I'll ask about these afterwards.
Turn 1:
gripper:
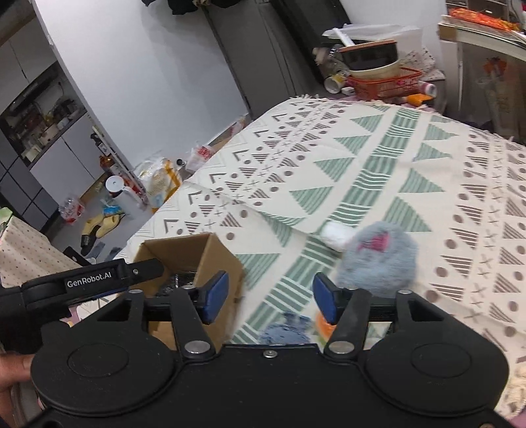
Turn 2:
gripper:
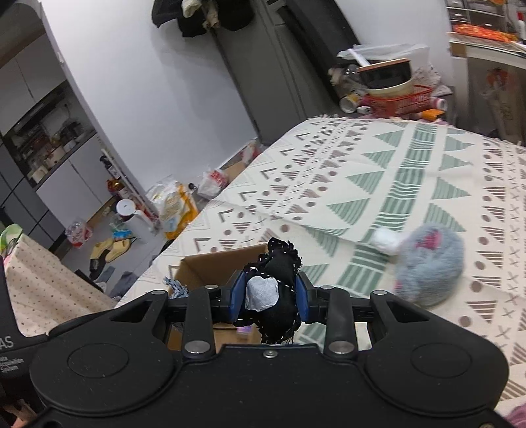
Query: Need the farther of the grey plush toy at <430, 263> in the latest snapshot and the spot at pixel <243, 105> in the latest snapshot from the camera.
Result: The spot at pixel <243, 105> in the latest snapshot.
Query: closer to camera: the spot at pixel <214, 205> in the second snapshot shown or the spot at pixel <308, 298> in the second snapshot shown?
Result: The spot at pixel <308, 298> in the second snapshot shown.
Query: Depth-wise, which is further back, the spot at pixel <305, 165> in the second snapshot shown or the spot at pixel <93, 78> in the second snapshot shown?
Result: The spot at pixel <93, 78> in the second snapshot shown.
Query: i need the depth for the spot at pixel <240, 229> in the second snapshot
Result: ~498 mm.
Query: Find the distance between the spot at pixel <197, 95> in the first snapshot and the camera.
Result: ~1406 mm.
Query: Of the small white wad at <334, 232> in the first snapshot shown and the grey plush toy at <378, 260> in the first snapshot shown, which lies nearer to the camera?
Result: The grey plush toy.
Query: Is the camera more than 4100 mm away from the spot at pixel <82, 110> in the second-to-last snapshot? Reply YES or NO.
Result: NO.
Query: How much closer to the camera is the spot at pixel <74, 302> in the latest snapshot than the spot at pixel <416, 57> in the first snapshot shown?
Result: 115 mm.
